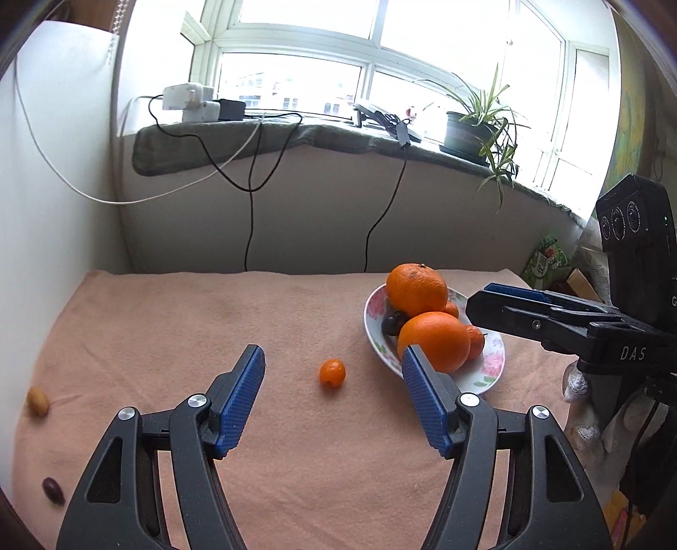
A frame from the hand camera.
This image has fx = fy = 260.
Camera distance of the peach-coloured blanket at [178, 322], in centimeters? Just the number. 25.6
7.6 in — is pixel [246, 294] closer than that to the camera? no
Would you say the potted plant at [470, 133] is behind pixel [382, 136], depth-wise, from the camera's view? yes
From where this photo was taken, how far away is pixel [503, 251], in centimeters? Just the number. 68.7
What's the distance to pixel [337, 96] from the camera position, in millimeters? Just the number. 1011
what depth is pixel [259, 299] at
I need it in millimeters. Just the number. 310
